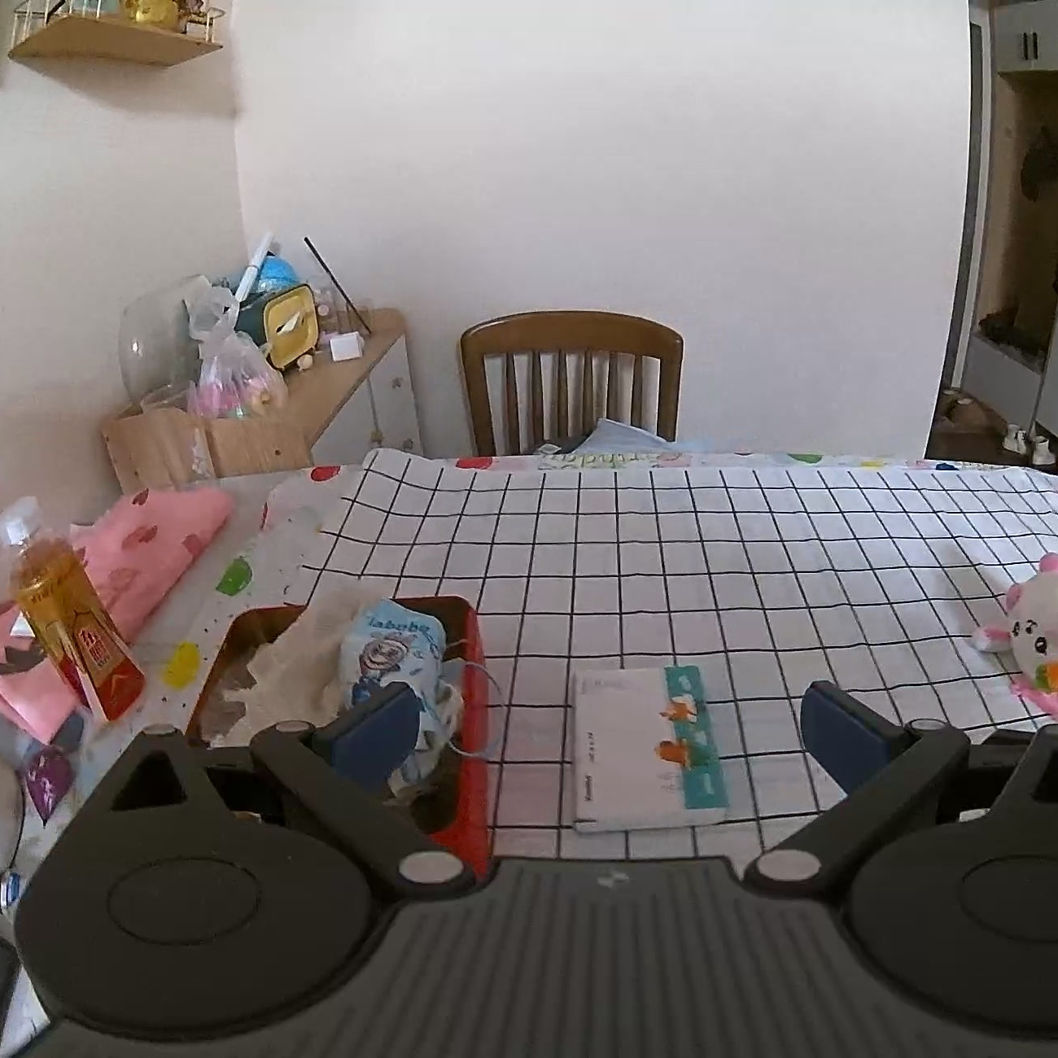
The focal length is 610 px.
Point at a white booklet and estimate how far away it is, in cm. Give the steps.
Pixel: (646, 749)
Edge pixels: (572, 752), (715, 745)
Apparent size = √((715 - 572)² + (752 - 745)²) = 143 px
Real size ≈ 8.5 cm
Depth = focal length × real size / apparent size = 610 × 8.5 / 143 = 36.3 cm
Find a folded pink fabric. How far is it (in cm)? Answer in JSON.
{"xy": [146, 546], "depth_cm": 52.6}
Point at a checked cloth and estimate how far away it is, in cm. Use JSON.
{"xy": [740, 554], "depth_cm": 54.1}
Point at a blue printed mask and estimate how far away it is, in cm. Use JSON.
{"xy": [394, 652], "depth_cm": 31.3}
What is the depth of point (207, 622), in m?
0.457
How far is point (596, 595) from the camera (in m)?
0.497
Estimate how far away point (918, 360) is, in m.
1.330
